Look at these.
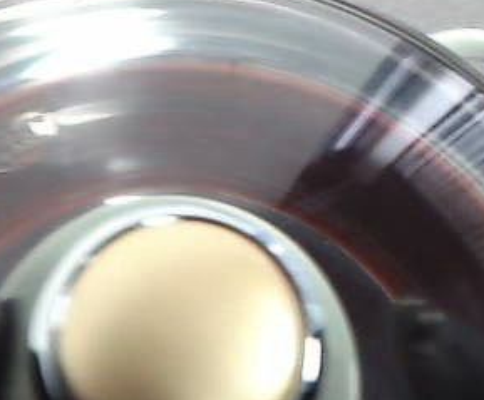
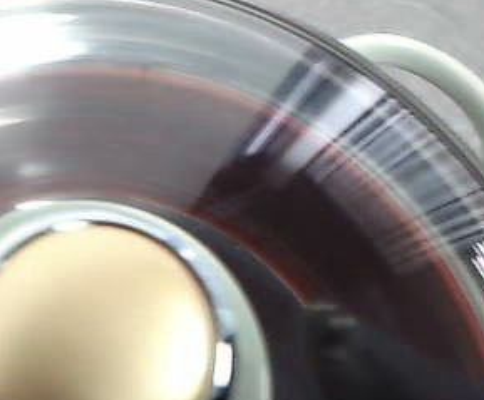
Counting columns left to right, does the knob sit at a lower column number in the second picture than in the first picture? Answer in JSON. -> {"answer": "yes"}
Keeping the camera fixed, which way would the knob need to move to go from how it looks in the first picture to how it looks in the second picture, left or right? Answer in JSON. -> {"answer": "left"}
